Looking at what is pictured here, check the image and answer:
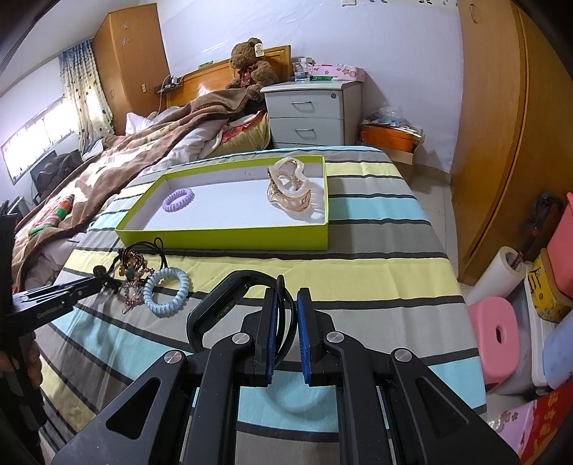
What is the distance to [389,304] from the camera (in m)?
0.160

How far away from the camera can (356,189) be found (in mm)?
280

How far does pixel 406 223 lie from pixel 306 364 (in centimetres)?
21.0

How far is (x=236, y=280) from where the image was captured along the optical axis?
0.397ft

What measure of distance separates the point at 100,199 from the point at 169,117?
0.919 metres

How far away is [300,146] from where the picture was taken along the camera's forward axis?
1036mm

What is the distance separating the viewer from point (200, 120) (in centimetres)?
82.4

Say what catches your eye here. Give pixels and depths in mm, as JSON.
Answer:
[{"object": "black headband", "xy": [222, 304], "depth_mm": 115}, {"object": "striped bedspread", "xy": [376, 279], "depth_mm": 179}, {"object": "green box", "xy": [229, 238], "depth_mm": 211}]

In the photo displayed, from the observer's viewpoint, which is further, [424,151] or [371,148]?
[424,151]

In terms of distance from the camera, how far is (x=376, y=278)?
18.0cm

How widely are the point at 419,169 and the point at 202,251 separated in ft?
4.688

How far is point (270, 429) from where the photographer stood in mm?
105

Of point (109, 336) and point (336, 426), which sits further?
point (109, 336)

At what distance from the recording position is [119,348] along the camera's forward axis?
0.493 feet

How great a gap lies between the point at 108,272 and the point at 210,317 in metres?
0.221

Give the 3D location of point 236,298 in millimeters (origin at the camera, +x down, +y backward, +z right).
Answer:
(33, -120, -28)

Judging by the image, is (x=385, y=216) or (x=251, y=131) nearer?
(x=385, y=216)

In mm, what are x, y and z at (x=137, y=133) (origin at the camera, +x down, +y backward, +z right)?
(-772, -1191, -1067)
